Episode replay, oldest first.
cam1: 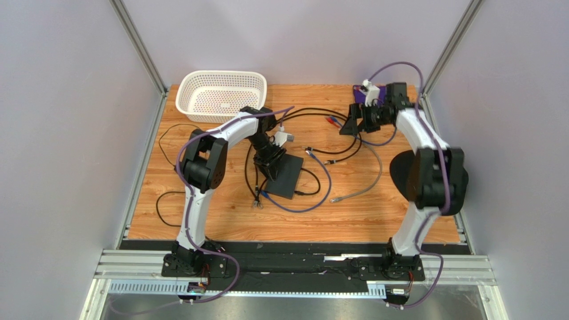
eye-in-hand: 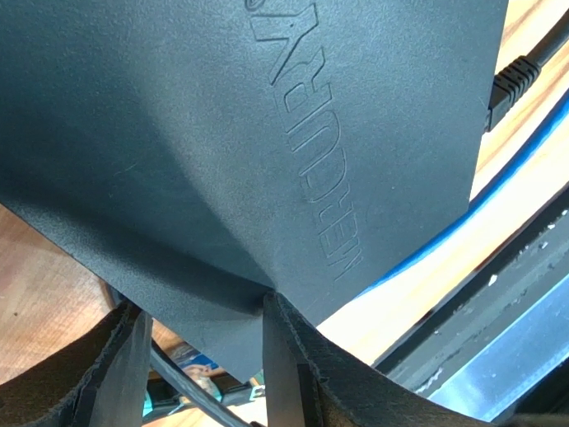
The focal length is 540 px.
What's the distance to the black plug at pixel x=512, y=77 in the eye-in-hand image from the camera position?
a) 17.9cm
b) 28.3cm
a
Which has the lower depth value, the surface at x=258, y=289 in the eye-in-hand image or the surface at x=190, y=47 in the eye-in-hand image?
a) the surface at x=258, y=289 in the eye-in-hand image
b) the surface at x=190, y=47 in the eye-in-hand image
b
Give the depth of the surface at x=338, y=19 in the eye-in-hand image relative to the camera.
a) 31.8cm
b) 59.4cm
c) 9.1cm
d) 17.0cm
c
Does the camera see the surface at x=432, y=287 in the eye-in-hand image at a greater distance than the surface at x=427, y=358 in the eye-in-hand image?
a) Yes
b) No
b
